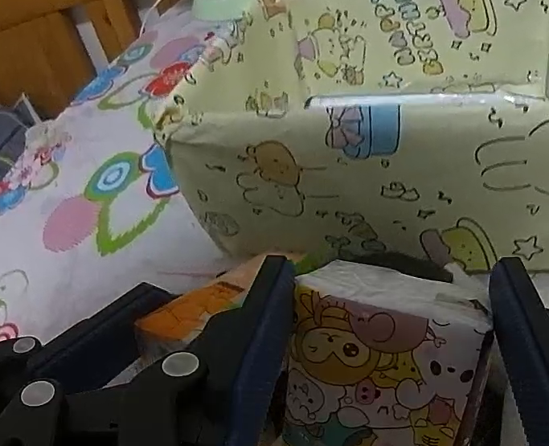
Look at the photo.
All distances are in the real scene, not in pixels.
<question>What's the straight distance from point (x=365, y=310) over to point (x=333, y=9)?</question>
<answer>approx 238 millimetres</answer>
<question>Let me know whether point (x=144, y=320) is farther from the camera than 300 millimetres.</question>
<answer>no</answer>
<question>What depth would a depth sensor at the camera report for point (x=77, y=269)?</question>
<answer>Its depth is about 318 millimetres.</answer>
<question>Estimate, in the real 3D scene, the distance from point (x=77, y=269) to point (x=399, y=240).</question>
<answer>approx 218 millimetres</answer>
<question>Does the camera see point (x=399, y=240) from a shorter distance than point (x=365, y=310)?</question>
<answer>no</answer>
<question>Which one is more distant from the lens: point (x=237, y=328) or point (x=88, y=32)?</question>
<answer>That would be point (x=88, y=32).</answer>
<question>What is the depth value of point (x=333, y=9)?</question>
<answer>292 millimetres from the camera.</answer>
